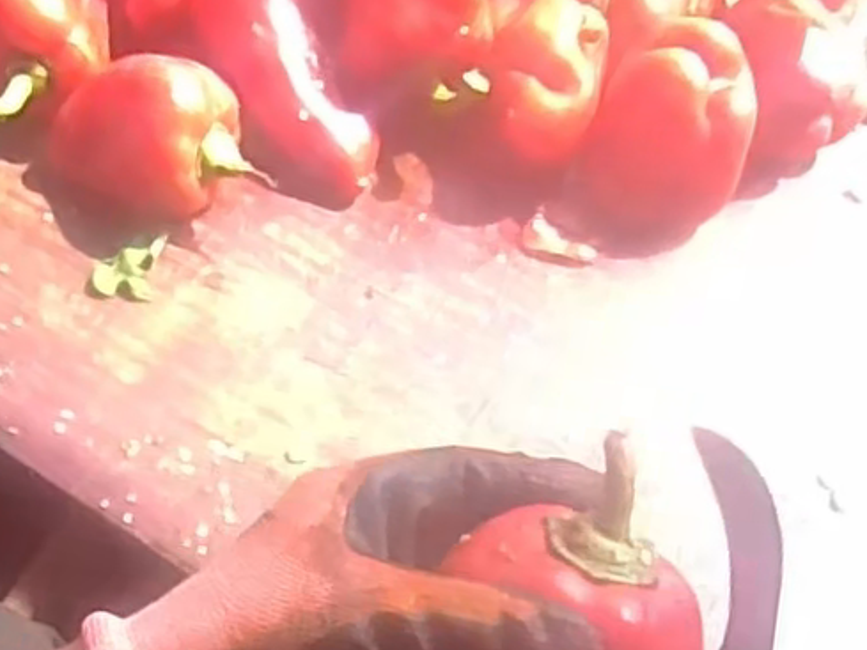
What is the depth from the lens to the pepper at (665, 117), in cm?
60.3
